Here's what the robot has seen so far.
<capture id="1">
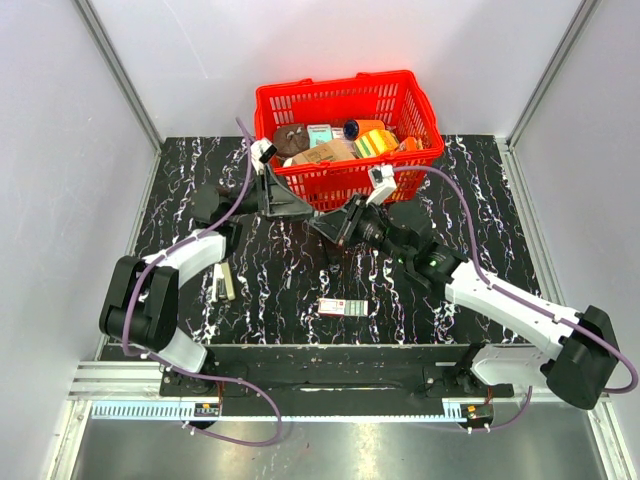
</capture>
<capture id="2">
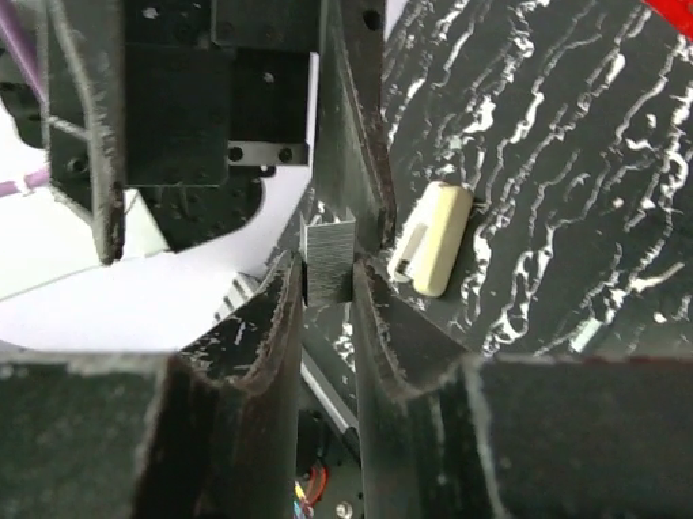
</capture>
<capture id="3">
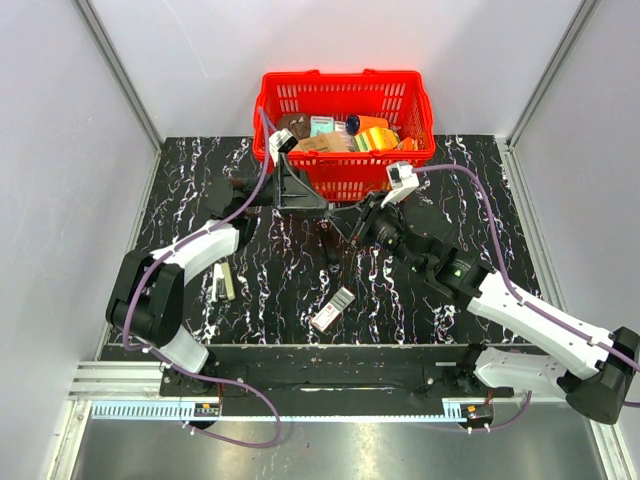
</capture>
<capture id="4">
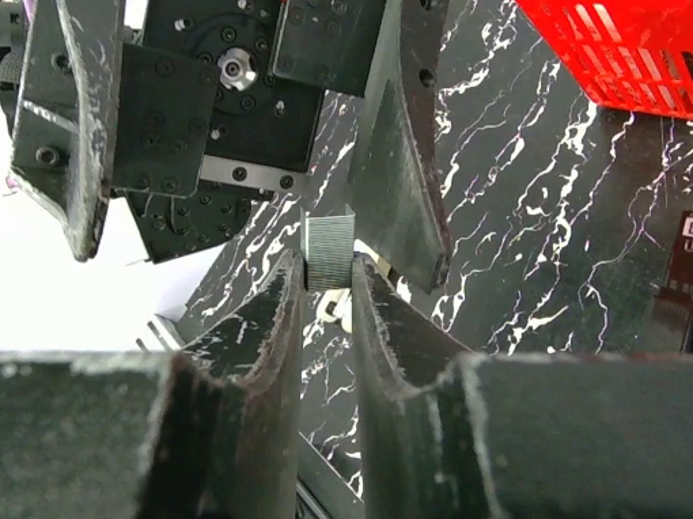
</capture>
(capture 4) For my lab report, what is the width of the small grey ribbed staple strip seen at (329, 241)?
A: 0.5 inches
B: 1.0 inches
A
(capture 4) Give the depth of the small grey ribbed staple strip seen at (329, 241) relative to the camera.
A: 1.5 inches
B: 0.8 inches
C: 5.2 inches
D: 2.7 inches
C
